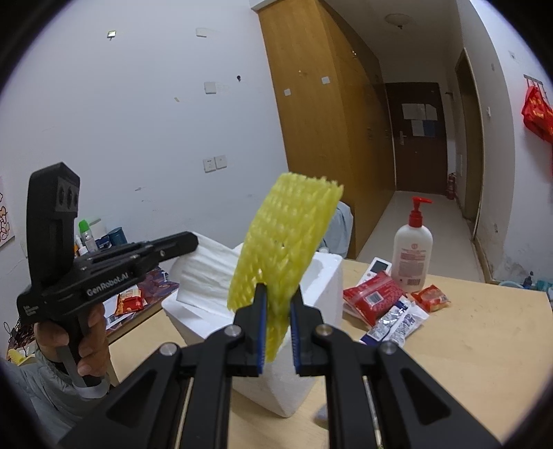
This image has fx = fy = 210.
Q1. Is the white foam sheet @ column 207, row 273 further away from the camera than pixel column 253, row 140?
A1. no

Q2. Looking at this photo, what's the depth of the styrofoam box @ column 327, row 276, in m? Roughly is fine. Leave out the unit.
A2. 0.23

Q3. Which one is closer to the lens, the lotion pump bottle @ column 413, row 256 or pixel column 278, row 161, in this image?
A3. lotion pump bottle @ column 413, row 256

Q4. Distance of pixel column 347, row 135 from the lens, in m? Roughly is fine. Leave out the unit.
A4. 1.40

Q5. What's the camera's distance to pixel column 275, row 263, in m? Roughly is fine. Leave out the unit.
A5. 0.11

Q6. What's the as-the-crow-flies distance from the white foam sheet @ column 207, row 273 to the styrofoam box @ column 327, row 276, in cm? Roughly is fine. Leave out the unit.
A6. 13

